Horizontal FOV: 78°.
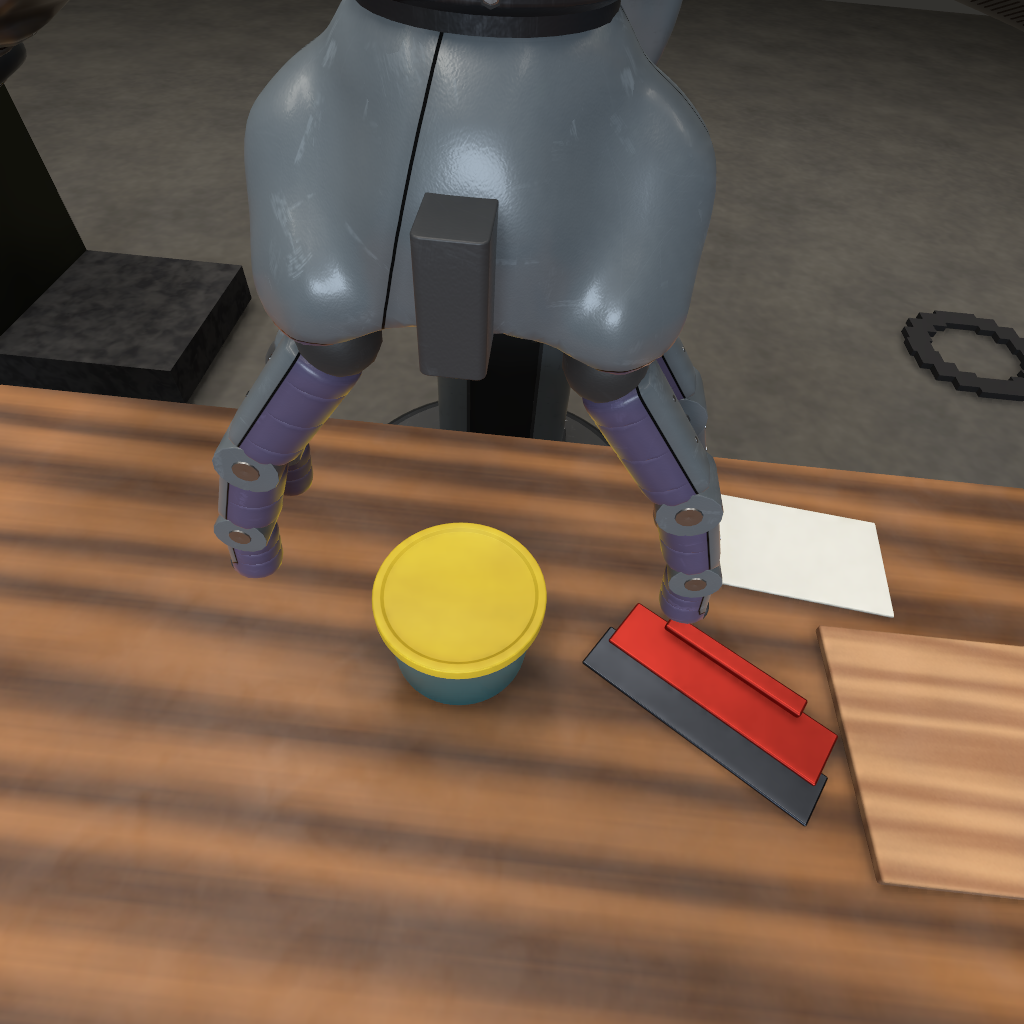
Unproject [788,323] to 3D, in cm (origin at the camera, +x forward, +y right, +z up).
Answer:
(207.1, 91.5, 62.4)

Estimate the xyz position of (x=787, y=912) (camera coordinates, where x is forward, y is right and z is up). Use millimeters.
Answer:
(339, 149, -217)

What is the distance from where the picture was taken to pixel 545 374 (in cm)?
104.5

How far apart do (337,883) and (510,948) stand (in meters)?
0.10

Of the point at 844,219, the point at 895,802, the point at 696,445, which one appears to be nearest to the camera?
the point at 696,445

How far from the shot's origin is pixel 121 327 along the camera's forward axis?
165.5 cm

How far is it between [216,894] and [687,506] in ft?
1.06

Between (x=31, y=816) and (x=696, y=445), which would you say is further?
(x=31, y=816)

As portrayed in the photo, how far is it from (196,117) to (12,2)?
10.870 feet

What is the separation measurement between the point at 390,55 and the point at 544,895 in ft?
1.21

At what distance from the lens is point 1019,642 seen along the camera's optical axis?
0.45 m

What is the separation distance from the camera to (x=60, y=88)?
2.96 meters

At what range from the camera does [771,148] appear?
2986 mm

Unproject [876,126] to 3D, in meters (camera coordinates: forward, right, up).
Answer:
(3.245, 1.891, 2.000)

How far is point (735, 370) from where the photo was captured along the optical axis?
1897 millimetres

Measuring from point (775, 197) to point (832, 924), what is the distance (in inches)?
116.16

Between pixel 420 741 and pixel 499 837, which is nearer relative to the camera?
pixel 499 837

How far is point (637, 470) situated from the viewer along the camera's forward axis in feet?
0.60

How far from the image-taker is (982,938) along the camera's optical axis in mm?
336

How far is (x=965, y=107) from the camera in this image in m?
3.51

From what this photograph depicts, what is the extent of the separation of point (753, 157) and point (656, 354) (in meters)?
3.37

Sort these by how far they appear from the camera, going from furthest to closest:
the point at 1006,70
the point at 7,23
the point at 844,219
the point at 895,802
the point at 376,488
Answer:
the point at 1006,70
the point at 844,219
the point at 376,488
the point at 895,802
the point at 7,23

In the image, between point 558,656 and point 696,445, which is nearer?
point 696,445
